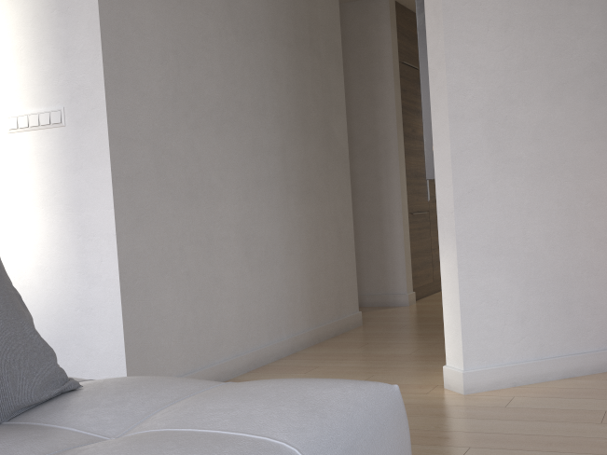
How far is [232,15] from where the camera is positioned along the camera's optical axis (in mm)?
4381

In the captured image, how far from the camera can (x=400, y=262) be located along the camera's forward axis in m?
6.69

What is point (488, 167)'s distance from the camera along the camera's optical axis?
137 inches

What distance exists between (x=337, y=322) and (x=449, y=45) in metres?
2.40

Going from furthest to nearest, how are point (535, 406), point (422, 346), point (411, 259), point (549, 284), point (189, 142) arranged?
1. point (411, 259)
2. point (422, 346)
3. point (189, 142)
4. point (549, 284)
5. point (535, 406)

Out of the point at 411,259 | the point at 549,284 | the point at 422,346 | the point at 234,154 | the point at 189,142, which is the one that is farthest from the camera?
the point at 411,259

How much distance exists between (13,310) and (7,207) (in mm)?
2067

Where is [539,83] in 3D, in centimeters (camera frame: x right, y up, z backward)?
(102, 62, -356)

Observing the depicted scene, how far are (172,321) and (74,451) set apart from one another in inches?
93.5

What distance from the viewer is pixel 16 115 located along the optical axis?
362cm

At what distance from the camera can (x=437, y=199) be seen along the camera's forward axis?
3.55 metres

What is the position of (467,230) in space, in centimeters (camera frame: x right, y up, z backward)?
(69, -1, -344)

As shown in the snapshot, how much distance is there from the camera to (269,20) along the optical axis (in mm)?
4758

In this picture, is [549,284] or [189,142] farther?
[189,142]

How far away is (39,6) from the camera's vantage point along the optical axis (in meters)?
3.54

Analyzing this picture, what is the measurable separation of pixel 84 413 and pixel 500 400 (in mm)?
2040

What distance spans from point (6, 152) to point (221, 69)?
3.80 feet

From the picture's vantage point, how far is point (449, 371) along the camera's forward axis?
138 inches

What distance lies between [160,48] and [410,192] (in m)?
3.51

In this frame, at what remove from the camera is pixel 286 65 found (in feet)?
16.1

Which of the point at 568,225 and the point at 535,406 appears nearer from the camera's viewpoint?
the point at 535,406

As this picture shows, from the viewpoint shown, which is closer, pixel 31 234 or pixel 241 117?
pixel 31 234

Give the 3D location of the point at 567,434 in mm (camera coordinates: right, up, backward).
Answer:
(889, -696, -2733)
